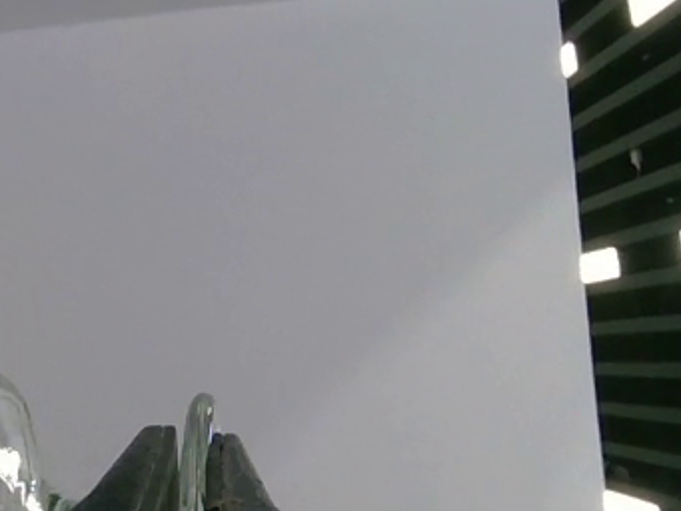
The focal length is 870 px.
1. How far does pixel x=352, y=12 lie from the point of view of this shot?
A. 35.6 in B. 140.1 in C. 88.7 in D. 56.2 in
A
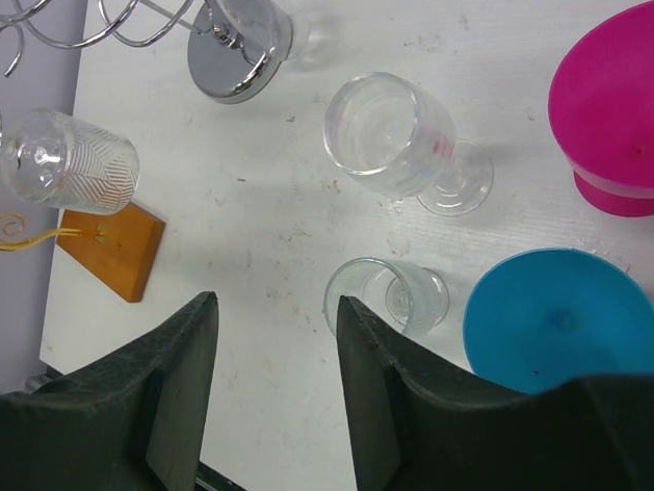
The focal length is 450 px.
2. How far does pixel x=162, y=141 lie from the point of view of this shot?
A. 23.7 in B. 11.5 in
A
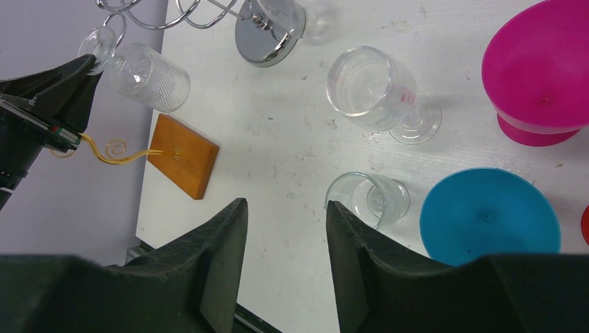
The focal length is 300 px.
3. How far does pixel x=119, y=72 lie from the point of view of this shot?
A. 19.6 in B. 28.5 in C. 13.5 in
C
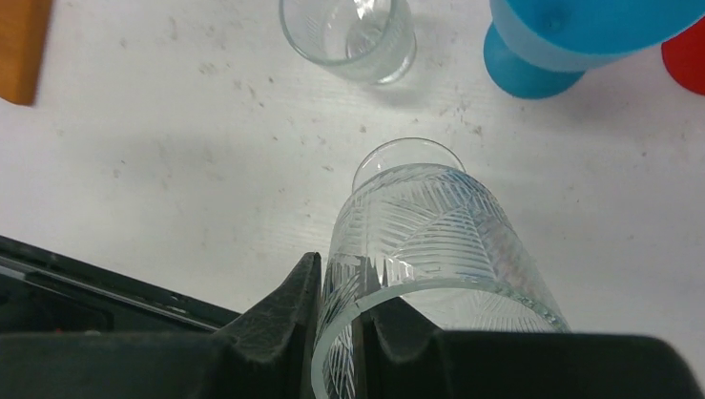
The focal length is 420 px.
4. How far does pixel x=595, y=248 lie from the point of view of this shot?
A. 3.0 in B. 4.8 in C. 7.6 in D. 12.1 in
D
